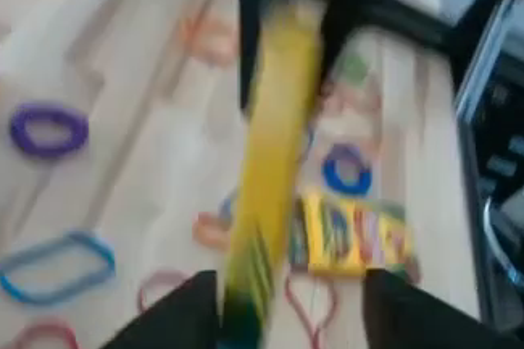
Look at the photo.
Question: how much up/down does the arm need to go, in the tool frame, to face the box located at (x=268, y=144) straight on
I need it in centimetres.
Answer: 2.8 up

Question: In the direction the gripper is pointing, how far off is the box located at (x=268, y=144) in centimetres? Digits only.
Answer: 1.3

